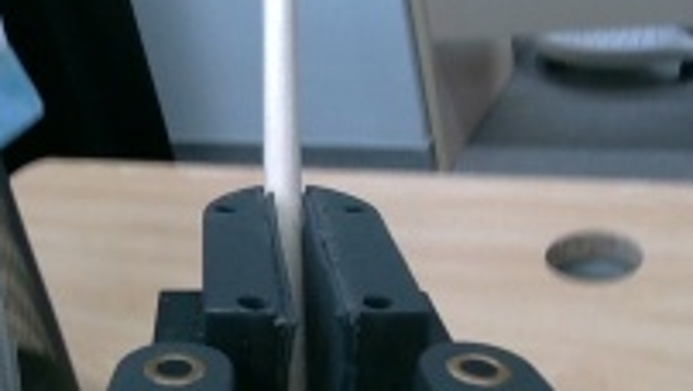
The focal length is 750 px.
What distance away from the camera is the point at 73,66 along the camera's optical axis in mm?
1644

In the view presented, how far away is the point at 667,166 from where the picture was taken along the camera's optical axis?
1655 millimetres

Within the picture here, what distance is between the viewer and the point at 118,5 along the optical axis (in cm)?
164.9

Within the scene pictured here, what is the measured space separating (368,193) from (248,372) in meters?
0.488

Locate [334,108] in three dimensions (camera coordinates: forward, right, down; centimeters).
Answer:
(181.6, -3.7, -21.0)

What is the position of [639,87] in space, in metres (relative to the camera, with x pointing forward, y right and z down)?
(1.997, 0.712, -0.268)

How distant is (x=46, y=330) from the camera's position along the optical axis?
0.362m

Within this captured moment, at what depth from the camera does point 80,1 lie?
163.9 centimetres

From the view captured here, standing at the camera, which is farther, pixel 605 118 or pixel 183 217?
pixel 605 118

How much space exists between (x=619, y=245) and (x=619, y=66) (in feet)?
5.528

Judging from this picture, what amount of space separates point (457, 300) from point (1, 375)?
0.812 ft

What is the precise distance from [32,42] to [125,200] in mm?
1183

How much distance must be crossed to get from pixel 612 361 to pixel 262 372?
33.1 cm

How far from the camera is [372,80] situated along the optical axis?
5.697 ft

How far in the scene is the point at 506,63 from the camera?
2.143m

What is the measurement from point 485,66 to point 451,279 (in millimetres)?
1612

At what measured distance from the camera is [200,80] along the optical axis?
192.1 centimetres

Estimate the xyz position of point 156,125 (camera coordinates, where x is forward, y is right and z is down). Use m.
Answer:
(1.818, -0.479, -0.176)

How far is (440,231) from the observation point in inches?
19.65
